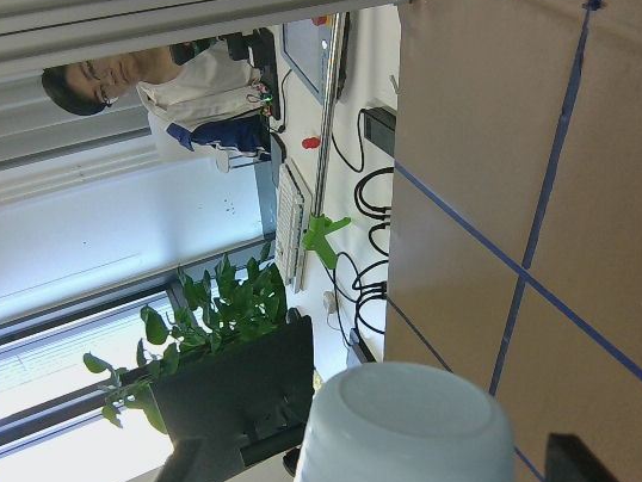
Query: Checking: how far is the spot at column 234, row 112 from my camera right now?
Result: ~62.5 inches
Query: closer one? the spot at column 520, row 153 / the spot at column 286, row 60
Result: the spot at column 520, row 153
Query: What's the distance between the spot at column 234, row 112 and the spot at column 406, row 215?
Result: ~39.0 inches
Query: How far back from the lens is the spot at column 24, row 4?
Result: ~16.3 inches
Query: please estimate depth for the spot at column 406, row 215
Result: ~28.5 inches
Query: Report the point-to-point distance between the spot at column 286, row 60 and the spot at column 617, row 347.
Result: ~31.4 inches
